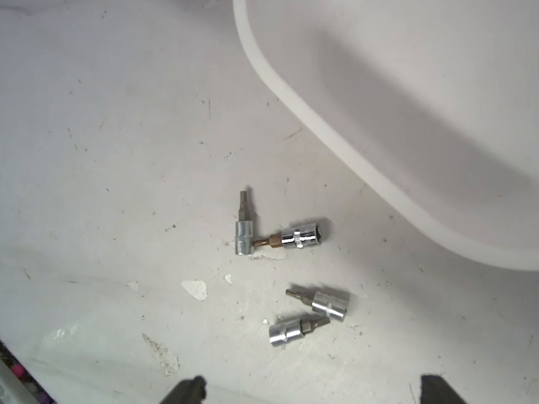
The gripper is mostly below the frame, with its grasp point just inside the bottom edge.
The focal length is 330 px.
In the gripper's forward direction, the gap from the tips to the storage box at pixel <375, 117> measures 11 centimetres.
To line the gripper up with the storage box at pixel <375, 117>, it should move 3 centimetres right and 5 centimetres up.
